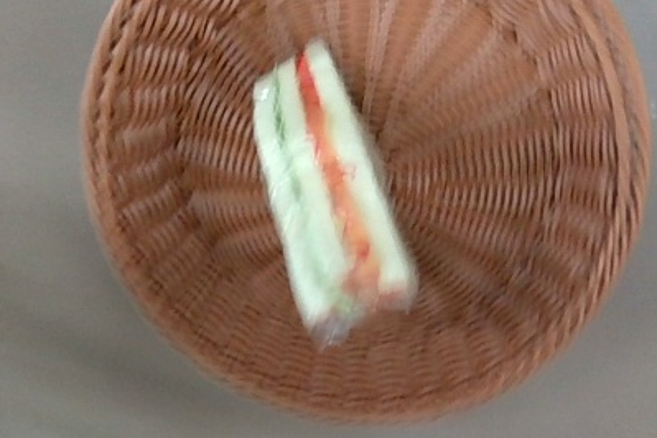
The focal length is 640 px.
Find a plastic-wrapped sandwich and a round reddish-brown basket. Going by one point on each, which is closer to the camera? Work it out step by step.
Plastic-wrapped sandwich: at (349, 267), depth: about 27.1 cm
Round reddish-brown basket: at (481, 48), depth: about 33.5 cm
Depths: 27.1 < 33.5
Closer to the camera: plastic-wrapped sandwich
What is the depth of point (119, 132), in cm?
34.4
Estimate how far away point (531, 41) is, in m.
0.324
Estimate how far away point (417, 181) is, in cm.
37.1
